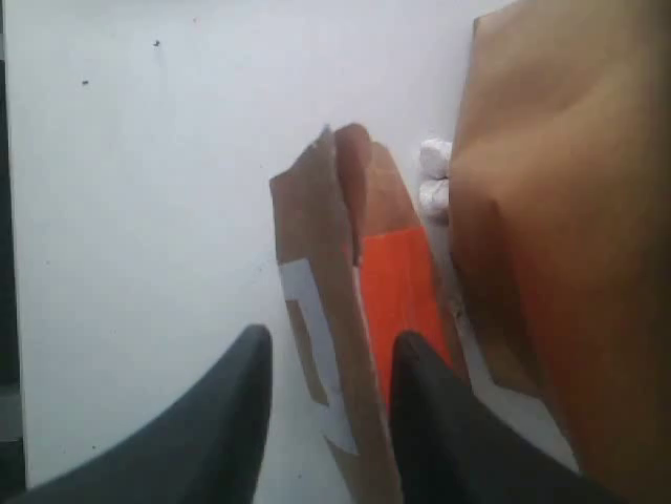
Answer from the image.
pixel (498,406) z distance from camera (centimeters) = 28.3
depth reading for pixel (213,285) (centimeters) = 27.6
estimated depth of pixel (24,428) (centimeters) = 25.7
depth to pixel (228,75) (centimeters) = 28.5
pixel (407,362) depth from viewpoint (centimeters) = 10.0
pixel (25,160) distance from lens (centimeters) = 26.7
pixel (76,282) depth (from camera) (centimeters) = 26.4
